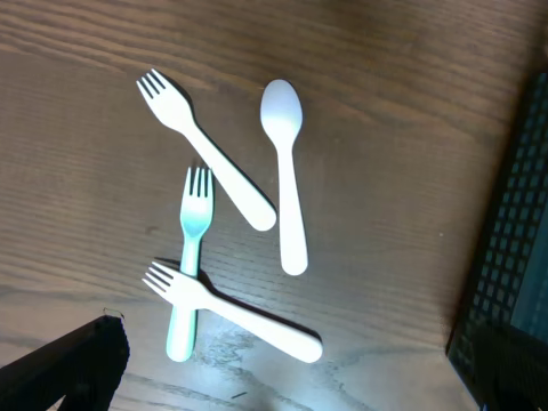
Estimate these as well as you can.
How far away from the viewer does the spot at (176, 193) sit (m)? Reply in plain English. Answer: The estimated depth of the spot at (176, 193) from the camera is 0.311 metres.
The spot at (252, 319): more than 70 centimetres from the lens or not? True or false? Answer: false
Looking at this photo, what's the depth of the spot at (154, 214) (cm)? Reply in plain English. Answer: Relative to the camera, the spot at (154, 214) sits at a depth of 31.2 centimetres.
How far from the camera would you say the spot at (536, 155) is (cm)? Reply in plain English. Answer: Seen from the camera, the spot at (536, 155) lies at a depth of 25.5 centimetres.
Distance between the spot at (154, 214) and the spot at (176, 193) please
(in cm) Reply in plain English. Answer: Going straight from the spot at (154, 214) to the spot at (176, 193) covers 2.5 centimetres.
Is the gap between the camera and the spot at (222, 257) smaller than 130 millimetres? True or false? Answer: false
